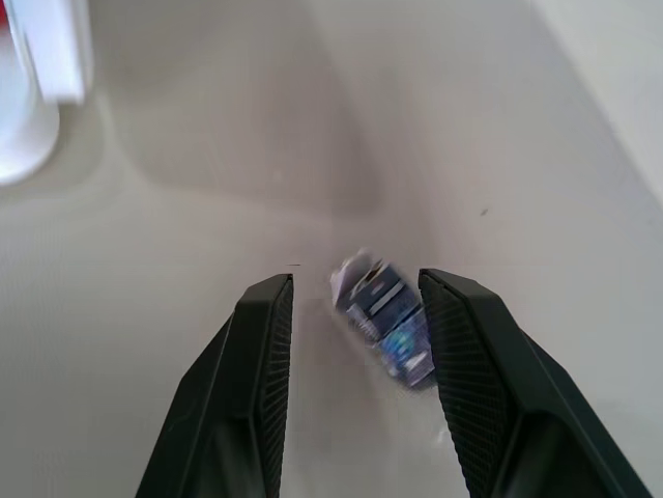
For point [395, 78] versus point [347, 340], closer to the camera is point [347, 340].
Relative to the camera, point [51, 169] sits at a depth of 10.6 cm.
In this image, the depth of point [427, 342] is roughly 10.0 cm.
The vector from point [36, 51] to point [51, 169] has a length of 3.1 cm.
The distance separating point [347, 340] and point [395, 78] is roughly 9.1 cm.
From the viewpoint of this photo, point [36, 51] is 8.5 cm away.
